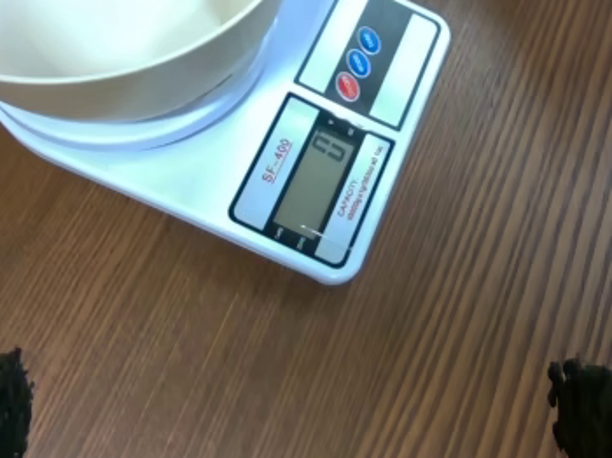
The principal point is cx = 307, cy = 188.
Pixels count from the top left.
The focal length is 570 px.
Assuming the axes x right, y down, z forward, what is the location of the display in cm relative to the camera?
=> 0.2, 0.2, 25.5
